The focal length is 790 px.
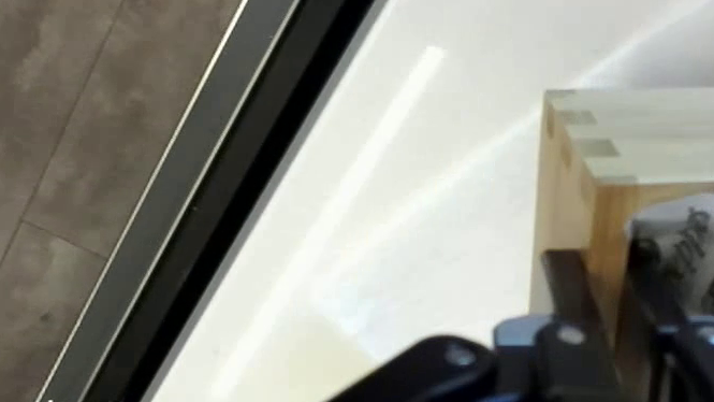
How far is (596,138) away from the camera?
0.551 feet

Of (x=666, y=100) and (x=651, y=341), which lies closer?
(x=651, y=341)

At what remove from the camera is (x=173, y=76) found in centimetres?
115.3

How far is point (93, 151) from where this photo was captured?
3.946 feet

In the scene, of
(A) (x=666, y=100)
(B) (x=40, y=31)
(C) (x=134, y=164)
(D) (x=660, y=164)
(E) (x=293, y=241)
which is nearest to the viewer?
(D) (x=660, y=164)

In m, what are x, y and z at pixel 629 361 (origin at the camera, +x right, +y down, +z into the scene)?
(0.052, 0.030, 0.144)

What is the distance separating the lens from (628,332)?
0.146 metres

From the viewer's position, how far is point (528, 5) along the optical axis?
250 mm

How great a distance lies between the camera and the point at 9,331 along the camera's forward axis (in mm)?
1333

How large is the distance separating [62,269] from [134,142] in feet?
0.819

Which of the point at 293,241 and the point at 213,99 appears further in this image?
the point at 213,99

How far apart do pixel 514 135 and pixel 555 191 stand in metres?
0.088

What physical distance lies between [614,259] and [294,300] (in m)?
0.169

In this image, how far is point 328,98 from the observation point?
271mm

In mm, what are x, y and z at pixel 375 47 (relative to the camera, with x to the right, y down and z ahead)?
(6, -50, 258)

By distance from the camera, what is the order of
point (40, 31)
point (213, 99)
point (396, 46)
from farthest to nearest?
point (40, 31) → point (213, 99) → point (396, 46)

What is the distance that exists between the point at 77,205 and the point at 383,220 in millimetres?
1045

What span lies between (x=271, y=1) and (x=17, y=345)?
1.201 meters

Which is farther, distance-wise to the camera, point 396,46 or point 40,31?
point 40,31

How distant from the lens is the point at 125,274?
1.159ft

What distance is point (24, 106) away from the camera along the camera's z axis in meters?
1.180

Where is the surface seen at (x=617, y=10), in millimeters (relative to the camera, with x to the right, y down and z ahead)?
(85, -62, 249)

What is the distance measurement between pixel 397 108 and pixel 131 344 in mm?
185
